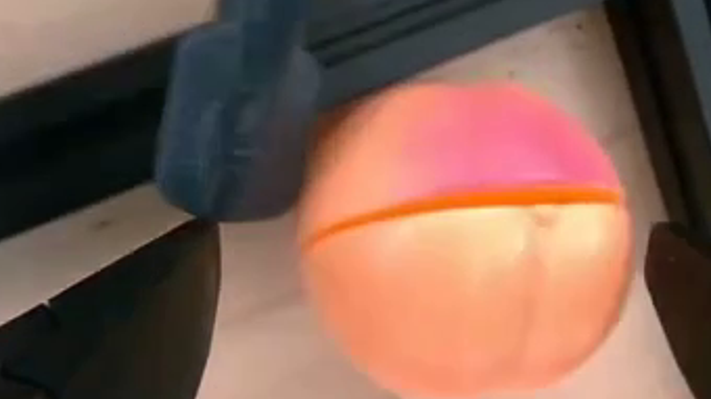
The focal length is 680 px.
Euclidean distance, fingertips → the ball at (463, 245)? 0.6 inches
